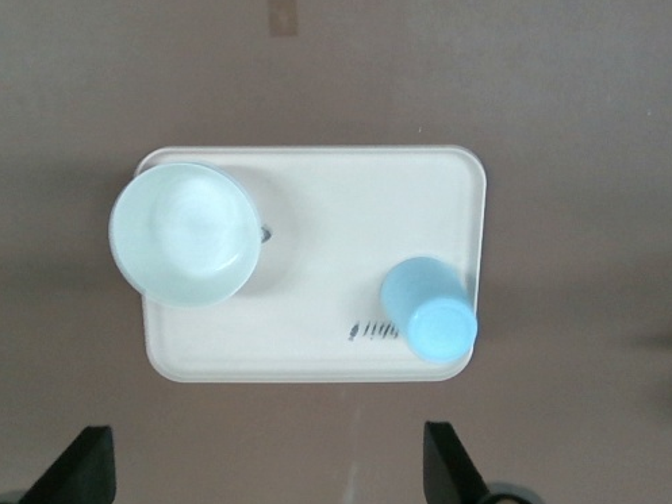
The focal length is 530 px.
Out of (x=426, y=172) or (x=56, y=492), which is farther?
(x=426, y=172)

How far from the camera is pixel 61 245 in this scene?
46.1 cm

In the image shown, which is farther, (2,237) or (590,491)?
(590,491)

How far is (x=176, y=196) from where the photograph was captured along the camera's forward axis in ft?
1.419

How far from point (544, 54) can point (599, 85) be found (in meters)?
0.056

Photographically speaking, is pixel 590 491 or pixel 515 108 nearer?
pixel 515 108

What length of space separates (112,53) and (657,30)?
45.6 cm

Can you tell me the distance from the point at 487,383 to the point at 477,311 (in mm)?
77

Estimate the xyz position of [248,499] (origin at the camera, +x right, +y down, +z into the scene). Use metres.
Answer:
(-0.092, 0.256, 0.543)

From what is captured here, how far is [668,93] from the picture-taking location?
1.512 ft

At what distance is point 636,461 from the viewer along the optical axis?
0.561 metres

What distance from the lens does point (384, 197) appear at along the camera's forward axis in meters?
0.467

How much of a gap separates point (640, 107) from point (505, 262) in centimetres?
17.5

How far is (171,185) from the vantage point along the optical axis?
426mm

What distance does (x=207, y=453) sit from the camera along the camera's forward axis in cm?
52.7

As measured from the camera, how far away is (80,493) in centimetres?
12.6

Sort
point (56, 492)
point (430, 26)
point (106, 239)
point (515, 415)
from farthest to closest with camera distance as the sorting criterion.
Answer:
point (515, 415) > point (106, 239) > point (430, 26) > point (56, 492)

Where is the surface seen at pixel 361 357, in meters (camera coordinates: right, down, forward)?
(0.024, 0.100, 0.507)

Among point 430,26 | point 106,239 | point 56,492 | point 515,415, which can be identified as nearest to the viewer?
point 56,492

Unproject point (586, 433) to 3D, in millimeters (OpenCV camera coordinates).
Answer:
(252, 183, 548)

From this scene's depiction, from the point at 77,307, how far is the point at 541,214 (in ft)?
1.430

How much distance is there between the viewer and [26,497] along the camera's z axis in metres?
0.114

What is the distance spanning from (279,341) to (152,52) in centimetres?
28.1
